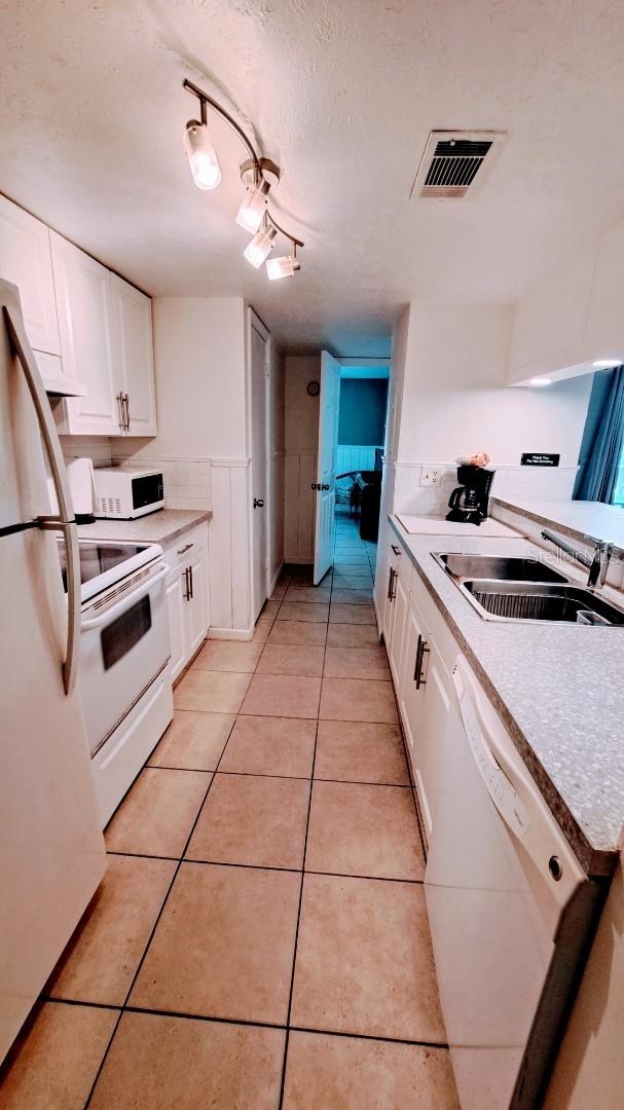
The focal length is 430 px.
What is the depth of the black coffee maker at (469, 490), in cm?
244.7
